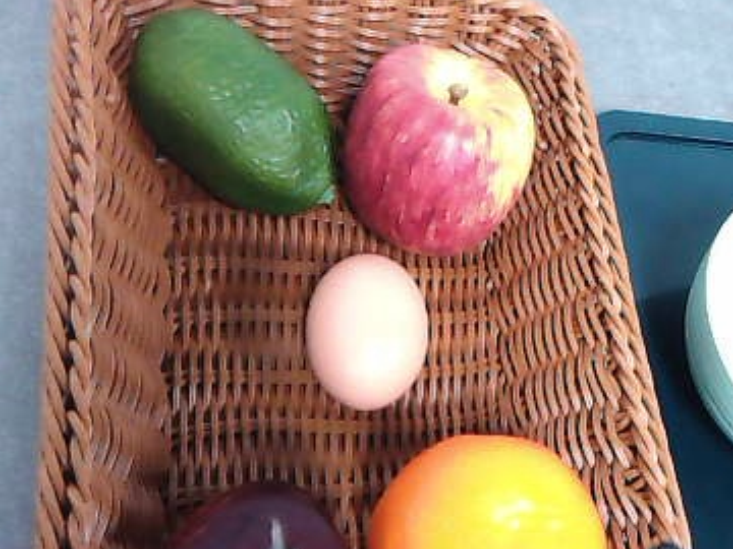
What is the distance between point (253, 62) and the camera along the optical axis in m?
0.341

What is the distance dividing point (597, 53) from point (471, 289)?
172 mm

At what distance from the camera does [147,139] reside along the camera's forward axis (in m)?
0.366

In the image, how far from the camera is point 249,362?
347 mm

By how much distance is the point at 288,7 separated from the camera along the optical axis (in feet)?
1.240

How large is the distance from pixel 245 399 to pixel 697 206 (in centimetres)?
24.5

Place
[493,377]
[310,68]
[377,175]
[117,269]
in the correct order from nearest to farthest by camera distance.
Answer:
[117,269] → [377,175] → [493,377] → [310,68]

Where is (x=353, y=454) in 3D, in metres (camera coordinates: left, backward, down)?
(0.005, -0.340, 0.066)

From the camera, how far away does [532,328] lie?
0.362 metres

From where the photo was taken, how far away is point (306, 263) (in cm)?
37.1

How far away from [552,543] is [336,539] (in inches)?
2.58

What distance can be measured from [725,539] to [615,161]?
0.187 m

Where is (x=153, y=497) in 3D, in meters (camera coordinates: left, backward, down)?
(0.069, -0.308, 0.073)

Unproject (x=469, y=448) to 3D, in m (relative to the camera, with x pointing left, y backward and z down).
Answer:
(-0.033, -0.293, 0.056)

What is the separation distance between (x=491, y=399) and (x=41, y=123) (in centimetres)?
20.7

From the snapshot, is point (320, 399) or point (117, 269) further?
point (320, 399)

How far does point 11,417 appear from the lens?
13.05 inches

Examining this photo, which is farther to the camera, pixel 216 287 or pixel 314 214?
pixel 314 214

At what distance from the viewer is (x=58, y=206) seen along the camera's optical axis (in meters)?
0.302

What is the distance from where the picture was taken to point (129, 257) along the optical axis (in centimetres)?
32.6

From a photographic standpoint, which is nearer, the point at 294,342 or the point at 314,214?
the point at 294,342

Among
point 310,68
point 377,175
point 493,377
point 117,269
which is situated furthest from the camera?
point 310,68

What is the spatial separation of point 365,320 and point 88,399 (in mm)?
94
